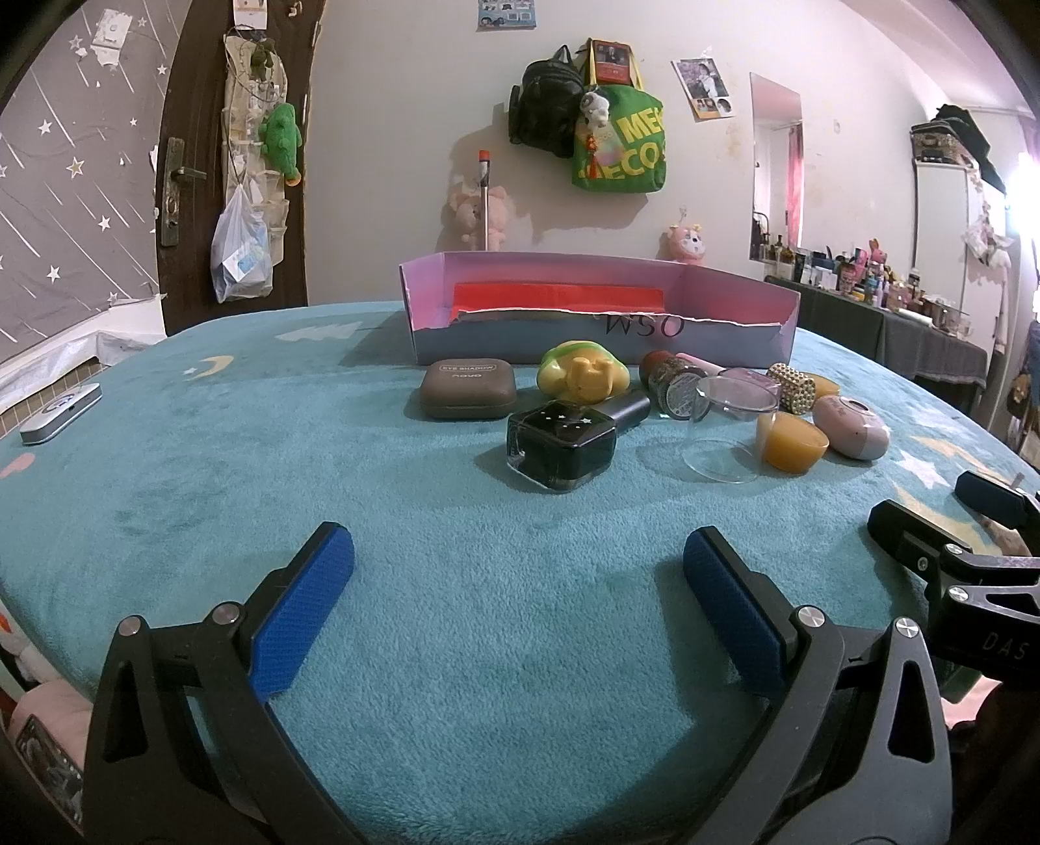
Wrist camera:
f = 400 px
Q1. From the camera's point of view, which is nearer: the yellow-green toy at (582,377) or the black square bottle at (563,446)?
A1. The black square bottle

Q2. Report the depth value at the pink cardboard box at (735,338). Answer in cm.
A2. 26.9 centimeters

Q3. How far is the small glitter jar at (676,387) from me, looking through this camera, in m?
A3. 0.195 meters

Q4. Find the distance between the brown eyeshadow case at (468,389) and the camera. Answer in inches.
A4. 7.6 inches

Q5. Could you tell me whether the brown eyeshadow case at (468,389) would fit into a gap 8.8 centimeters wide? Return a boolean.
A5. True

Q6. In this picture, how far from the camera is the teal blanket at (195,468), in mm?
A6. 142 millimeters

